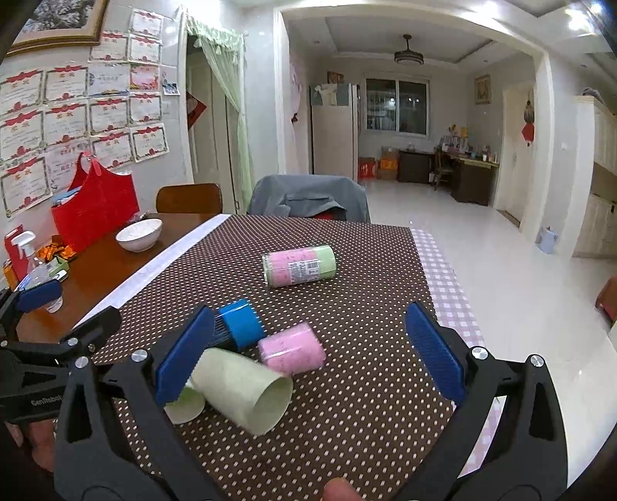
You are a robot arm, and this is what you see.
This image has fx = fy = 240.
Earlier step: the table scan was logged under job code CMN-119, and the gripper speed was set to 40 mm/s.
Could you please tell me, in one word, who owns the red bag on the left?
Unknown
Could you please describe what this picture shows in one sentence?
A gripper with blue pads reaches over a table with a dark polka-dot cloth, where several cup-like and cylindrical objects lie, in a home with certificates on the wall and another room in the background.
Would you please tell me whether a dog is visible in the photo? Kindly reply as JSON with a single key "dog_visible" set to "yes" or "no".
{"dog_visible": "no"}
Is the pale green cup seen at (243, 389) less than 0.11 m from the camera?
no
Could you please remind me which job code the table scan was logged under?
The table scan was logged under job code CMN-119.
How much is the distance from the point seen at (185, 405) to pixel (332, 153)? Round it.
3.9 m
